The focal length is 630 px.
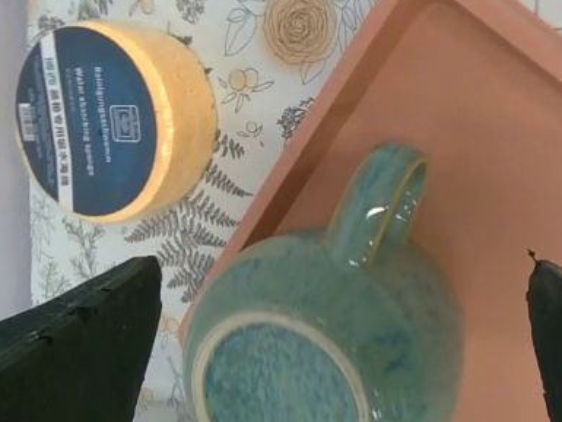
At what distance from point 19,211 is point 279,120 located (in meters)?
0.20

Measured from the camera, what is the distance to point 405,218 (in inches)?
9.57

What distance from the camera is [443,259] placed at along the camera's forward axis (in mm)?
268

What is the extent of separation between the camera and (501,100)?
24.0cm

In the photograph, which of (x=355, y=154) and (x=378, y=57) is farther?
(x=355, y=154)

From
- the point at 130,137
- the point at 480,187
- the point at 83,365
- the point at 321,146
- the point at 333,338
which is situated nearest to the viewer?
the point at 83,365

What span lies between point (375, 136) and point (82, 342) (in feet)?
0.61

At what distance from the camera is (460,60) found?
9.62 inches

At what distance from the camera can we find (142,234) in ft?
1.23

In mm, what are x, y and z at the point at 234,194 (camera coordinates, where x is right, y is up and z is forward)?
(-23, 9, 336)

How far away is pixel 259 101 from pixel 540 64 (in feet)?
0.48

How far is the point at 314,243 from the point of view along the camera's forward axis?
0.22 m

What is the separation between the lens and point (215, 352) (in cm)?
22.7

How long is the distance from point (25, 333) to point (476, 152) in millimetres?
195

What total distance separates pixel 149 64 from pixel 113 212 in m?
0.08

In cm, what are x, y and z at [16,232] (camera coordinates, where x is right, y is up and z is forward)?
(-16.8, -1.4, 42.3)

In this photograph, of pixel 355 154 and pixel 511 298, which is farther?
pixel 355 154

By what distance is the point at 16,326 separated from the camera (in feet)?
0.35

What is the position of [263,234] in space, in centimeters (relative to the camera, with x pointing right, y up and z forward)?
(-0.7, -1.1, 29.8)

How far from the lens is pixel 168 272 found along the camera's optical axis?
14.64 inches

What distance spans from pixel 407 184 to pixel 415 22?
68mm

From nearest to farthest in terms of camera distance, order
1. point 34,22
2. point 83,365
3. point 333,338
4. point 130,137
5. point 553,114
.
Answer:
point 83,365 → point 333,338 → point 553,114 → point 130,137 → point 34,22

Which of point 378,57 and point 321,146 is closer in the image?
point 378,57
